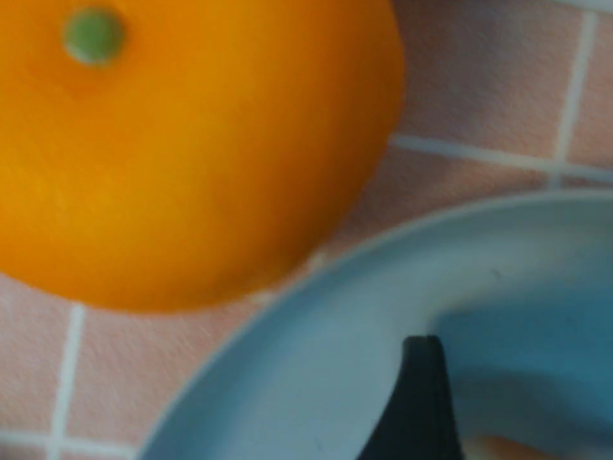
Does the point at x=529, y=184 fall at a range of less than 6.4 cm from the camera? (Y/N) N
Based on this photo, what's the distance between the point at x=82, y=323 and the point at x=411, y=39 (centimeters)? I get 9.8 cm.
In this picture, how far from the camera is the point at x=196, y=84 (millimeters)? Its depth is about 76 mm.
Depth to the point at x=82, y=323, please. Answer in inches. 5.3 in.
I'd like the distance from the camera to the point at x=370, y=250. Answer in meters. Estimated at 0.124 m.
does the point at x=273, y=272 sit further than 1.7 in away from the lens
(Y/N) Y
